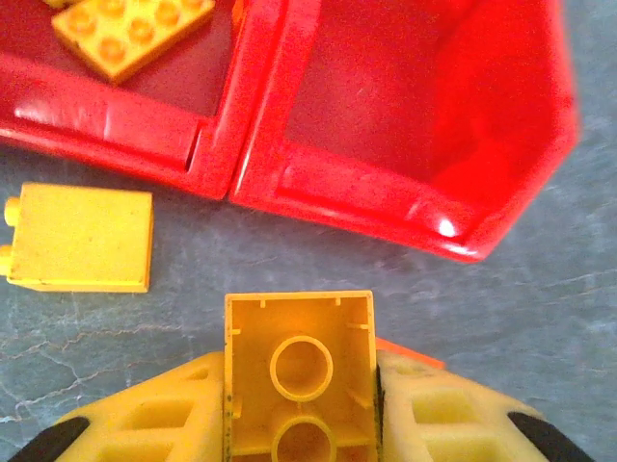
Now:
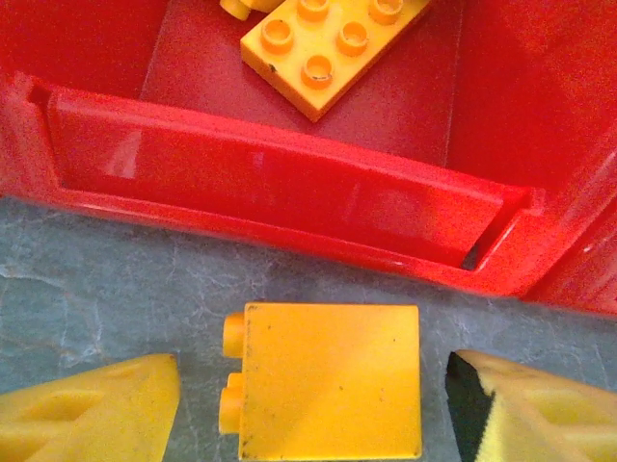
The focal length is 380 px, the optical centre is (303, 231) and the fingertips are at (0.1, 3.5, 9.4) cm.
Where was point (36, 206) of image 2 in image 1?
out of view
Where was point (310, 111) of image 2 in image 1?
[108, 75]
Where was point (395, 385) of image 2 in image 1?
[130, 240]
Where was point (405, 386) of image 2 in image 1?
[137, 241]
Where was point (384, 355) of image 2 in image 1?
[123, 222]
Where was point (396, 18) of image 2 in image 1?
[177, 20]
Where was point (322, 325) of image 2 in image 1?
[79, 200]
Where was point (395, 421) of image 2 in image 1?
[127, 261]
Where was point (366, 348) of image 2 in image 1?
[111, 217]
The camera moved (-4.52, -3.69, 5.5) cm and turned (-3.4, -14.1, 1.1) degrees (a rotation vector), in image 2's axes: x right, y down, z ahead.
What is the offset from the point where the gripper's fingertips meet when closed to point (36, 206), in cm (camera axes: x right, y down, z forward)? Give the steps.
Match in image 1: out of view, so can't triangulate
Depth by eye ≈ 11.0 cm
Right of the camera = (x - centre x) × depth / focal length = (36 - 303) × 11.0 / 380 = -7.7 cm
Down from the camera = (y - centre y) × depth / focal length = (206 - 231) × 11.0 / 380 = -0.7 cm
From the fingertips = (right, down, depth) - fingertips = (-7.7, -0.7, 11.0) - (0.1, 3.5, 9.4) = (-7.8, -4.2, 1.6) cm
Between the fingers? no
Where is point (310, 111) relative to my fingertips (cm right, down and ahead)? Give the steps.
Match in image 1: (108, 75)
Lens distortion: small
With the camera's turn undone = (108, 75) rotated by (3.4, 14.1, -1.1) degrees = (209, 66)
Shift in x = 209 - 310 = -101 px
Pixels from centre = 209 - 303 = -94 px
Depth = (focal length × move right - pixels from centre × move ahead) / shift = (380 × (-4.52) - (-94) × 5.5) / (-101) = (-1717.6 - (-517)) / (-101) = -1200.6 / (-101) = 11.9 cm
Right of the camera = (x - centre x) × depth / focal length = (310 - 303) × 11.9 / 380 = 0.2 cm
Down from the camera = (y - centre y) × depth / focal length = (111 - 231) × 11.9 / 380 = -3.8 cm
From the fingertips = (right, down, depth) - fingertips = (0.2, -3.8, 11.9) - (0.1, 3.5, 9.4) = (0.1, -7.3, 2.5) cm
Between the fingers? no
